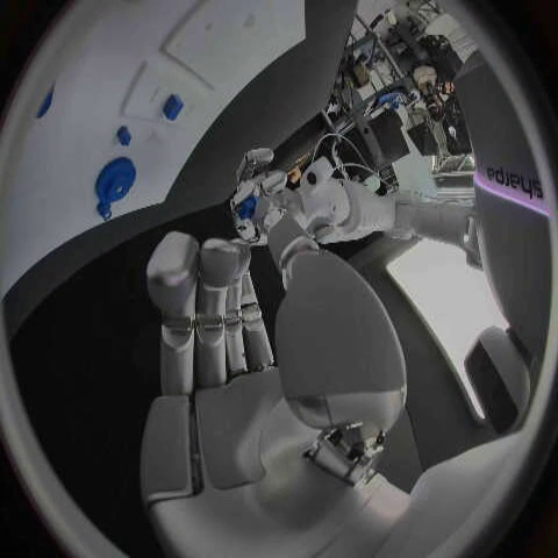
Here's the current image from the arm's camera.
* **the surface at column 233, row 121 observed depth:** 10.0 in
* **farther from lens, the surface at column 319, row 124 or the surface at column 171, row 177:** The surface at column 319, row 124
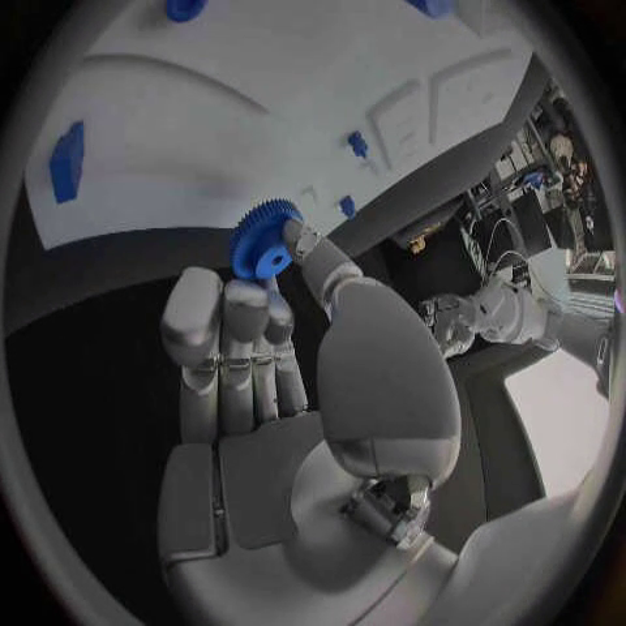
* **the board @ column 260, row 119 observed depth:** 3.3 in
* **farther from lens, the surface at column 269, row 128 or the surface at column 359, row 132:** The surface at column 359, row 132
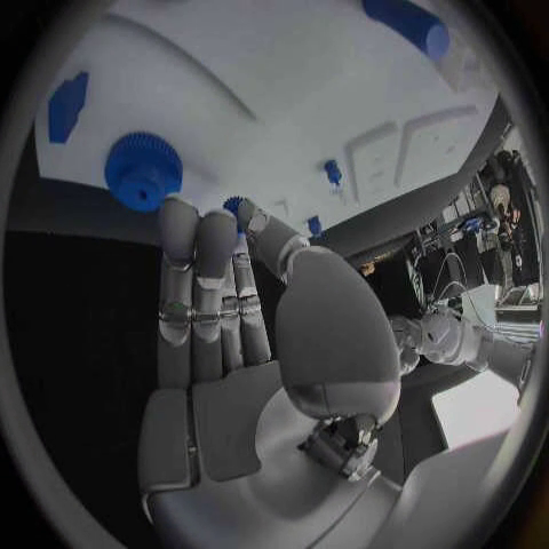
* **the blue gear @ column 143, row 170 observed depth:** 2.8 in
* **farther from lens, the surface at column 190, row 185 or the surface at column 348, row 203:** The surface at column 348, row 203
